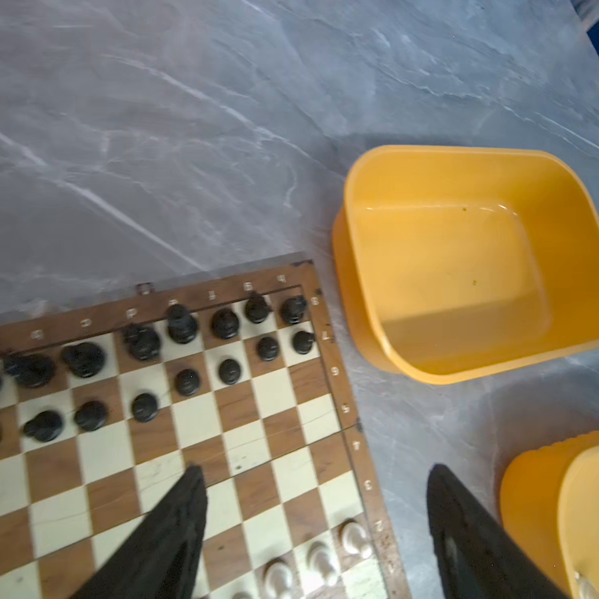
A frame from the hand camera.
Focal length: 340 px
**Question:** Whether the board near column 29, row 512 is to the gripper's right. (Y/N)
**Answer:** N

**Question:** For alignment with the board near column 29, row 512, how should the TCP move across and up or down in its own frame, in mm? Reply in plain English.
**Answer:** In the gripper's frame, pointing the fingers straight at the board near column 29, row 512 calls for a shift of 153 millimeters left and 91 millimeters down.

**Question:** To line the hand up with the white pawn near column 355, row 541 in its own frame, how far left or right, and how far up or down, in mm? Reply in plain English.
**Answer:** To line the gripper up with the white pawn near column 355, row 541 in its own frame, it should move 25 millimeters right and 146 millimeters down.

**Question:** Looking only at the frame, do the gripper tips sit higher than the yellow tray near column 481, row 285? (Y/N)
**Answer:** N.

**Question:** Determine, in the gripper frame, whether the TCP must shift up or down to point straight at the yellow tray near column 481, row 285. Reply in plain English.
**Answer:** In the gripper's own frame, pointing straight at the yellow tray near column 481, row 285 requires the gripper to move down.

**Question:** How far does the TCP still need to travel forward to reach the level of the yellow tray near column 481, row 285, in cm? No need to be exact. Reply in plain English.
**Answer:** The along-axis distance from the fingertips to the yellow tray near column 481, row 285 works out to 23 centimeters.

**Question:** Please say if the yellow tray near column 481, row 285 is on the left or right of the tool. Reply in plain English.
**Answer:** To bring the tool in line with the yellow tray near column 481, row 285, nudge it right.

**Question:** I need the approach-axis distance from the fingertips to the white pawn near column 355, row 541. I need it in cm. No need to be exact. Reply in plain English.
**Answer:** The along-axis distance from the fingertips to the white pawn near column 355, row 541 works out to 7 centimeters.

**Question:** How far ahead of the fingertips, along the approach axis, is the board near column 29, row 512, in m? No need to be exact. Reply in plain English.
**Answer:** Depth-wise, along the approach, the board near column 29, row 512 lies in front of the fingers by 0.05 meters.

